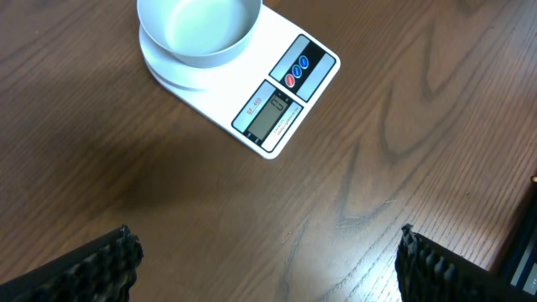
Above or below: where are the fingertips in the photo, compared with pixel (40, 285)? above
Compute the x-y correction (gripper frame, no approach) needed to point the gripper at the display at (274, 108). 0.4 centimetres to the right, 2.0 centimetres down
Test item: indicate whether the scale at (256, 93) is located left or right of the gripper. left
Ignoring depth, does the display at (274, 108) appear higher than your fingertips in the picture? yes
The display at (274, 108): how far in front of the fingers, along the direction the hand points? approximately 22.8 centimetres
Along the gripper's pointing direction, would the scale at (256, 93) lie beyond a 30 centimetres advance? no
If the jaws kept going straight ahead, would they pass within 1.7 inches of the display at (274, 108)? yes
